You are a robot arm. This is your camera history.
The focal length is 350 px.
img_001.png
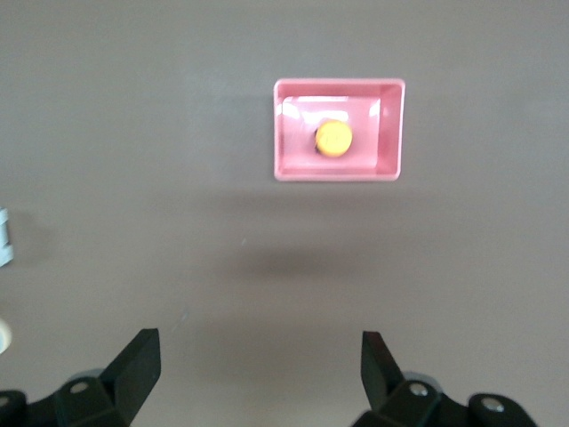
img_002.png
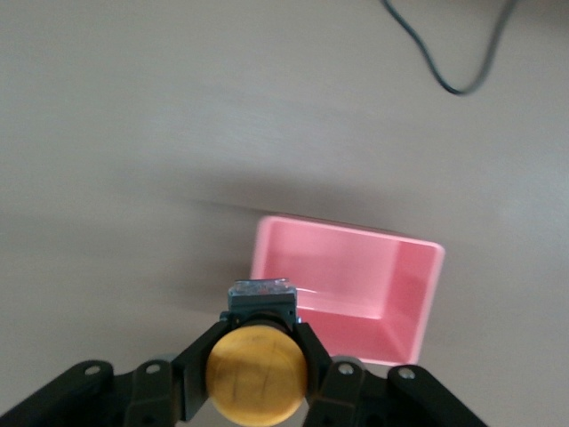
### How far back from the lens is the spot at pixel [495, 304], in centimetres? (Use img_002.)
36.1cm

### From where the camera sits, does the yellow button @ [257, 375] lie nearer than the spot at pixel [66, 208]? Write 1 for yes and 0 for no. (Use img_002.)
1

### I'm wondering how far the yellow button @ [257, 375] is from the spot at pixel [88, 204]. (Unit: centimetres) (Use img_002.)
27.8cm

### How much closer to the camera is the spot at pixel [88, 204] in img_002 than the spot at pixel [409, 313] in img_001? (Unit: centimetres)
18.2cm

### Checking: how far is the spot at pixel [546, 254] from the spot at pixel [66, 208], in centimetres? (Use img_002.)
48.4cm

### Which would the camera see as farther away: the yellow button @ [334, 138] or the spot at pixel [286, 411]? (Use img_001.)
The spot at pixel [286, 411]

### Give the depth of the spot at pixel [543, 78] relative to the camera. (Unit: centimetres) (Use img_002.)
32.7cm

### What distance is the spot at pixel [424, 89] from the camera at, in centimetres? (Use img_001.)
44.6cm

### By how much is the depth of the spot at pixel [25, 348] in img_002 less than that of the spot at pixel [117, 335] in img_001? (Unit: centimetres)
16.6cm

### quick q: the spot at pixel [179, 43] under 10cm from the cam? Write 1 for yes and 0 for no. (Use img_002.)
0

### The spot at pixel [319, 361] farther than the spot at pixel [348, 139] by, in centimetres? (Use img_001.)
15.1cm

